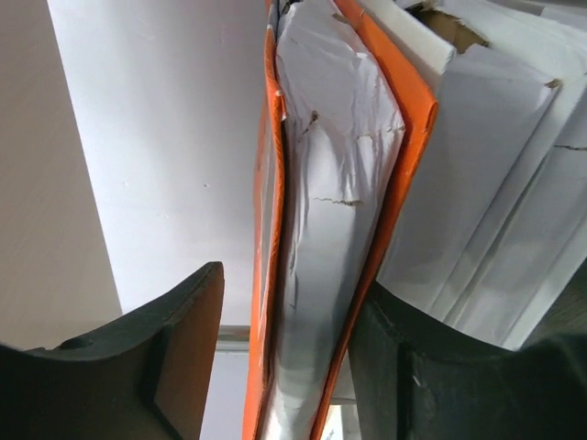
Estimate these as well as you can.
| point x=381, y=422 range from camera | 88 millimeters |
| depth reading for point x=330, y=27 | 107 millimeters |
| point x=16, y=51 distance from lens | 239 millimeters |
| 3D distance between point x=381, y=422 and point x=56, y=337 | 308 millimeters |
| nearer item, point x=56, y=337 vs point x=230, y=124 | Point x=56, y=337 |
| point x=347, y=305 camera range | 105 millimeters |
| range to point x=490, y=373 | 45 millimeters |
